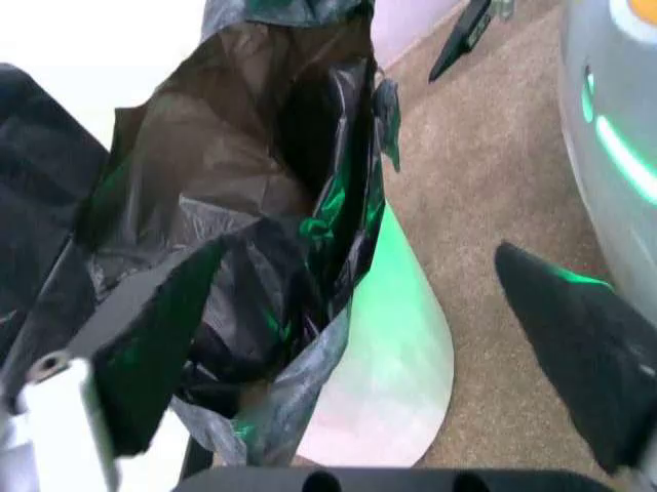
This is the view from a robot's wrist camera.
the camera and the spot at (546, 224) more than 200mm apart?
A. No
B. Yes
Answer: B
What depth does the camera see the spot at (415, 351) at?
A. 155mm
B. 325mm
Answer: B
does the spot at (412, 326) exceed 150mm in distance from the camera
A. Yes
B. No
Answer: A
Depth of the spot at (508, 170) from the viewer?
A. 1152mm
B. 733mm
C. 466mm
D. 296mm
Answer: C
